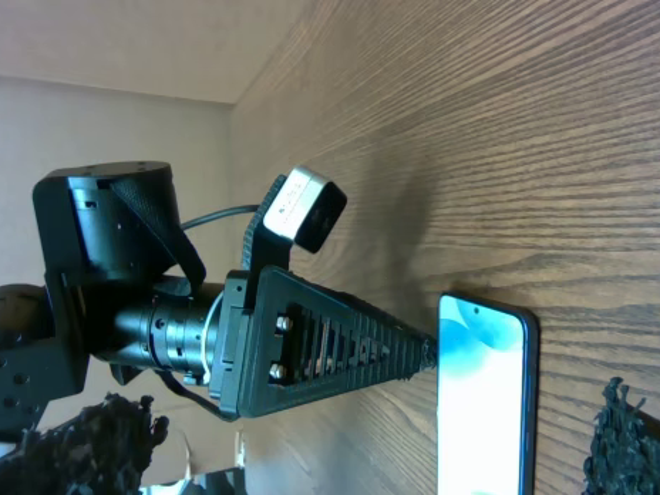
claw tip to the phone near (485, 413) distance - 17.3 cm
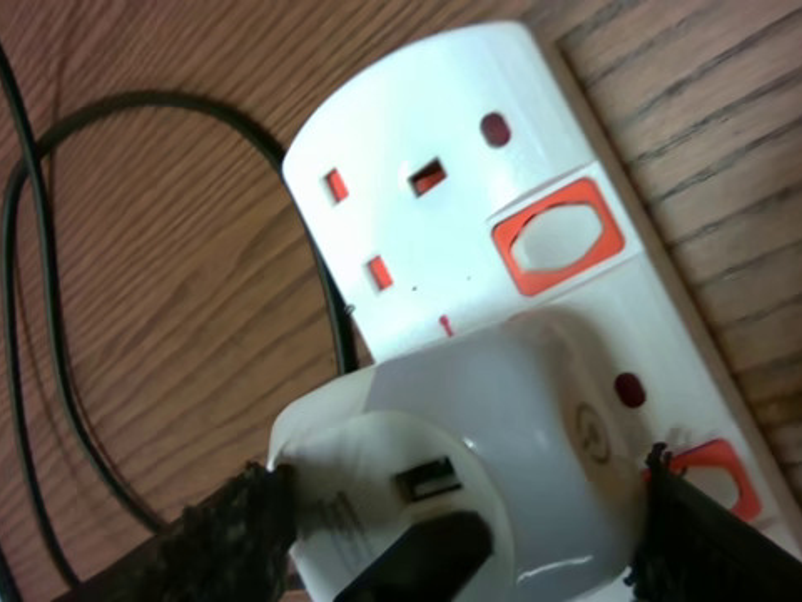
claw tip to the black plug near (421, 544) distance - 2.1 cm
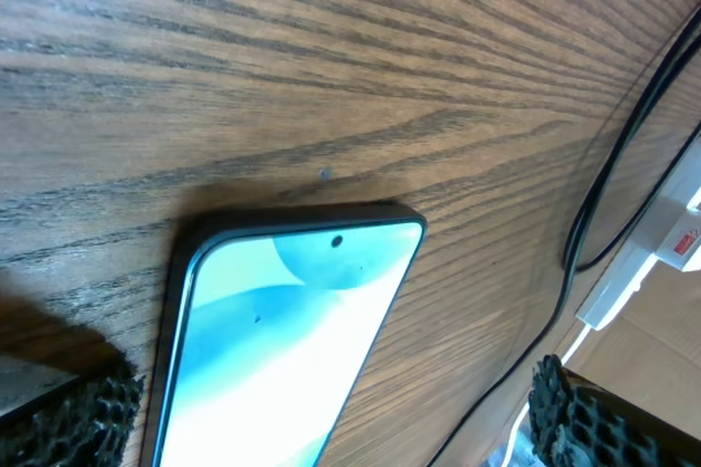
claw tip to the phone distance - 2.3 cm
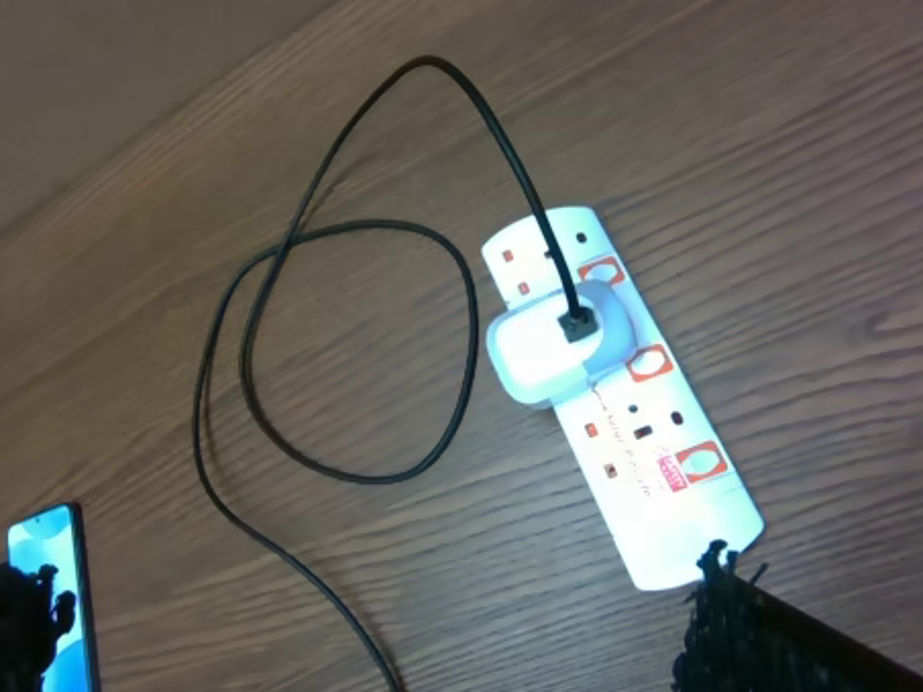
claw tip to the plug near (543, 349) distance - 24.8 cm
